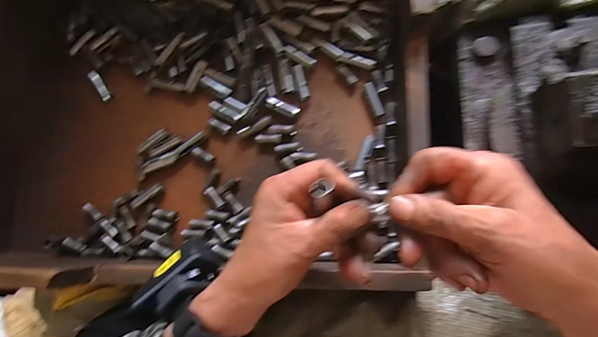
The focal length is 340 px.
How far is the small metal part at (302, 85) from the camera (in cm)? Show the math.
Opposite edges: (295, 65), (305, 100)
Actual size ≈ 4.0 cm
Size in the image = sqrt((305 - 295)^2 + (100 - 65)^2) = 36 px
Depth = focal length * actual size / size in the image = 340 * 4.0 / 36 = 37.8 cm
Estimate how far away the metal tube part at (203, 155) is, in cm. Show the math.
Opposite edges: (192, 148), (214, 161)
Actual size ≈ 2.7 cm
Size in the image = sqrt((214 - 192)^2 + (161 - 148)^2) = 26 px
Depth = focal length * actual size / size in the image = 340 * 2.7 / 26 = 35.3 cm
